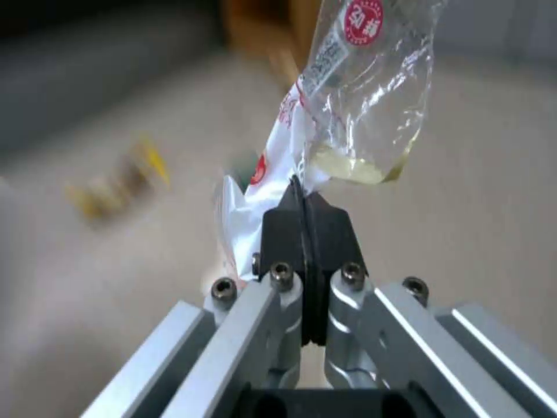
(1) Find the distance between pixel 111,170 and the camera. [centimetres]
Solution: Estimated at 69.8 cm.
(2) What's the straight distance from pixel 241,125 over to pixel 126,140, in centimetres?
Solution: About 32.6 cm apart.
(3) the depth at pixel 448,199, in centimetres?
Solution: It's about 54.1 cm away.
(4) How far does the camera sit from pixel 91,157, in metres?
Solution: About 0.746 m.
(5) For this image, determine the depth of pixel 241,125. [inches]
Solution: Around 32.3 in.
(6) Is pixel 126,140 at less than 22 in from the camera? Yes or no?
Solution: no
